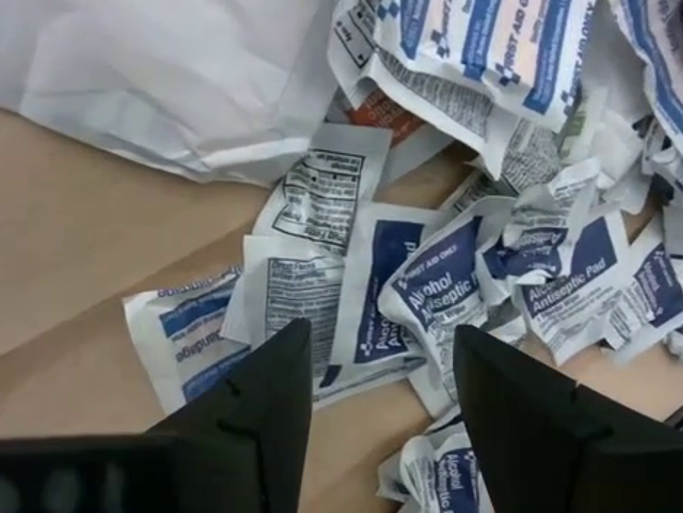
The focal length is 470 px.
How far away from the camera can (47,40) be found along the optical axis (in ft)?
0.293

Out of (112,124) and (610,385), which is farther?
(610,385)

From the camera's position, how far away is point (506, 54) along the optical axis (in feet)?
0.341

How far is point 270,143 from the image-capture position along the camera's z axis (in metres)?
0.107

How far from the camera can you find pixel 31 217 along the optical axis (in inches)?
3.95

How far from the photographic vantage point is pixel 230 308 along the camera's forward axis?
0.121 meters

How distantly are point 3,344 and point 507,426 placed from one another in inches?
4.26

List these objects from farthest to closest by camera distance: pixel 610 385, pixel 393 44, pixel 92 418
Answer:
pixel 610 385, pixel 92 418, pixel 393 44

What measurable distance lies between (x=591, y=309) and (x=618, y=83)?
0.081m

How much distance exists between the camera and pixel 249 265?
0.118 meters

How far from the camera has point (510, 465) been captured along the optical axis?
7.8cm

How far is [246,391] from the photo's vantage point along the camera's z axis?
0.235 ft

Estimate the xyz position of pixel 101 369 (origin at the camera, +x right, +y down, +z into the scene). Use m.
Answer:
(-0.059, 0.028, 0.116)

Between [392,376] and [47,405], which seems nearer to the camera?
[47,405]

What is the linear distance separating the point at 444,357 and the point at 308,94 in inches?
3.35

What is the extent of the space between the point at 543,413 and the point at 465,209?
7.3cm

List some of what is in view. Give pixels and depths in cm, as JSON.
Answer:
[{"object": "packets", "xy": [460, 286], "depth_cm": 13.5}]

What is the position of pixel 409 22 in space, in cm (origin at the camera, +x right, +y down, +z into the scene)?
(1.4, -4.8, 9.7)
